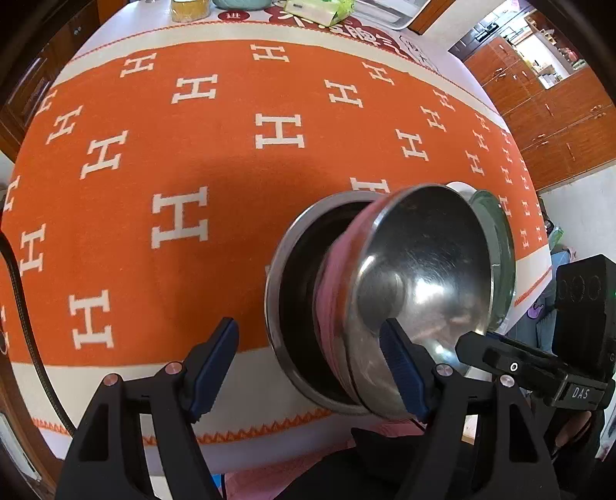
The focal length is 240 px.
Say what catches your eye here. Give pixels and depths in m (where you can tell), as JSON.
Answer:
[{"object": "wide steel dish", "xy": [277, 269], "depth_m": 0.128}, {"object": "pink bowl", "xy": [330, 292], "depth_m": 0.092}, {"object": "green tissue pack", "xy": [319, 9]}, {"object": "orange tablecloth", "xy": [230, 173], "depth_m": 0.178}, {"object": "shiny steel bowl", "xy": [423, 269], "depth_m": 0.146}, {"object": "yellow jar", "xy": [189, 9]}]

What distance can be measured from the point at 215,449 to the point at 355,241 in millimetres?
192

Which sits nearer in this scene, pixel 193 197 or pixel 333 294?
pixel 333 294

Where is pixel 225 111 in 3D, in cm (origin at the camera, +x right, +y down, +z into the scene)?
(-7.8, -14.3, 18.5)

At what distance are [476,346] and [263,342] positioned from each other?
0.144 m

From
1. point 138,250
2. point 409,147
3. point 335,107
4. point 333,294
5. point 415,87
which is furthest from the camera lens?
point 415,87

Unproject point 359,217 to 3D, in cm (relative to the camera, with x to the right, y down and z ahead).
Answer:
(2.2, -1.8, 9.6)

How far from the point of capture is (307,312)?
0.136m

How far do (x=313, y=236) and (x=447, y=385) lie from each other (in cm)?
10.7

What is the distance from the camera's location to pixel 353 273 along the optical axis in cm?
8.2

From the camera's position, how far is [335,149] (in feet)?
0.707

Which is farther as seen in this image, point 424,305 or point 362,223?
point 424,305

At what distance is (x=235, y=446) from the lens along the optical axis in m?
0.142

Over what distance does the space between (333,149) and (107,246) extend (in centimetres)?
22.0

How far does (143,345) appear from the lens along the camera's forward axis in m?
0.137

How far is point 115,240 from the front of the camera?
0.140 meters

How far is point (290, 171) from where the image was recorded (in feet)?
0.641

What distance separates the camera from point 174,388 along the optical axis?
0.205 feet
